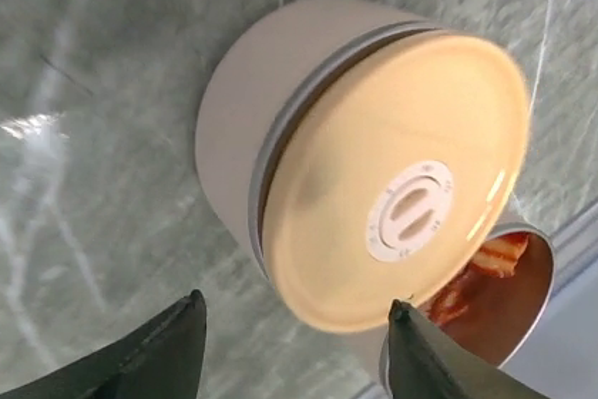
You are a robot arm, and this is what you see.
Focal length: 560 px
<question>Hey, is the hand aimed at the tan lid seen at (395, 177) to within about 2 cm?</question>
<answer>no</answer>
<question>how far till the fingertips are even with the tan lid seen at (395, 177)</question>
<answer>Approximately 5.7 cm.</answer>
